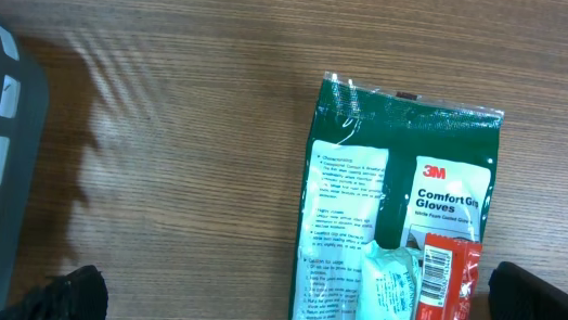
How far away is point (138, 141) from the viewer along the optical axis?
0.791 ft

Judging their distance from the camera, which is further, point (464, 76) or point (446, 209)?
point (464, 76)

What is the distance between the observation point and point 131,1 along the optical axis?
0.805 ft

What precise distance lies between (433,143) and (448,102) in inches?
1.73

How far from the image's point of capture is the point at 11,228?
0.739 ft

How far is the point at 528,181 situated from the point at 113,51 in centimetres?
31.3

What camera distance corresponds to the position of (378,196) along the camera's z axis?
231 millimetres

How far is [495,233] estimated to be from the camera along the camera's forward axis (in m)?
0.250

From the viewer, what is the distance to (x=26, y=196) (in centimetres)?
23.4

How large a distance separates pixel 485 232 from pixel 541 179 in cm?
6.2

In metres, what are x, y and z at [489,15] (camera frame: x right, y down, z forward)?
(0.158, -0.111, 0.258)

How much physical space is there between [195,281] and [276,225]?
6.5 cm

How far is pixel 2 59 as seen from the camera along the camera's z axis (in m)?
0.195

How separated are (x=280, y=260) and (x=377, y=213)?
7.4 centimetres

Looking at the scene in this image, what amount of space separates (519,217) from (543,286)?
223 millimetres

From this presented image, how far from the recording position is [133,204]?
0.239 m

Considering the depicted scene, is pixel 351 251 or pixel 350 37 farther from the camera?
pixel 350 37

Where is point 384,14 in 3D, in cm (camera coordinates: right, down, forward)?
(7.4, -10.7, 25.4)

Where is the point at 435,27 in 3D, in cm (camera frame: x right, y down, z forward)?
(11.3, -9.9, 25.5)

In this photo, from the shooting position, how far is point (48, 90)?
24.0 cm
